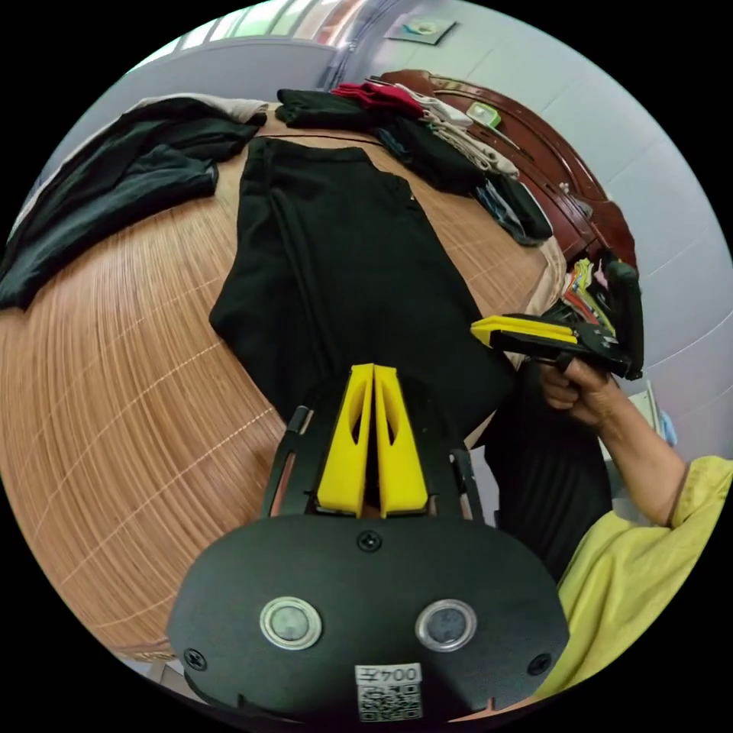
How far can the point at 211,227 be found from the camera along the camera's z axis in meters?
0.176

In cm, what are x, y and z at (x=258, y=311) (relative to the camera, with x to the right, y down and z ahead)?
(-8.2, -4.7, 14.5)

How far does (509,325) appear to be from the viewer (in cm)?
19.6

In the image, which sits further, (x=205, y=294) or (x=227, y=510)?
(x=205, y=294)

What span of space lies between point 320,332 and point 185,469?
14.6 centimetres

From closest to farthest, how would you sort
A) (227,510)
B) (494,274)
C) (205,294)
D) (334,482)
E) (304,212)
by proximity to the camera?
1. (334,482)
2. (227,510)
3. (205,294)
4. (304,212)
5. (494,274)

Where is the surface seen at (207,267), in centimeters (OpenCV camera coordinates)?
(-15.8, -10.5, 16.2)

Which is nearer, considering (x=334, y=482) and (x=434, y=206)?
(x=334, y=482)

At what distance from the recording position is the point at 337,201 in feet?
0.752

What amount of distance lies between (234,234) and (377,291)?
17.7 centimetres

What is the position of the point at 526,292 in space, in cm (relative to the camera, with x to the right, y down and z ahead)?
(37.2, -19.0, 40.5)

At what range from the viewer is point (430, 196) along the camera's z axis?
1.340 ft

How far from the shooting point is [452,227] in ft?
1.230

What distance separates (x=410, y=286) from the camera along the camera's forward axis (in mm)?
219

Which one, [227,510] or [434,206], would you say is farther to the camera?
[434,206]

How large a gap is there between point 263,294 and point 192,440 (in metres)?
0.123

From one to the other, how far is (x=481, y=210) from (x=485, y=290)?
52.2 cm

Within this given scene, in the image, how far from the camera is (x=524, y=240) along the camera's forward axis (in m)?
0.570

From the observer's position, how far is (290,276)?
17.5 cm

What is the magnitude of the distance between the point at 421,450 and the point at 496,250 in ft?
1.893

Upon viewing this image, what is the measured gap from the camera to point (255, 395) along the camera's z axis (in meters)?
0.148

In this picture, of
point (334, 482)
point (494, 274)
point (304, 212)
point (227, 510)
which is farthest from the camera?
point (494, 274)

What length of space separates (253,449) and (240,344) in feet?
0.246
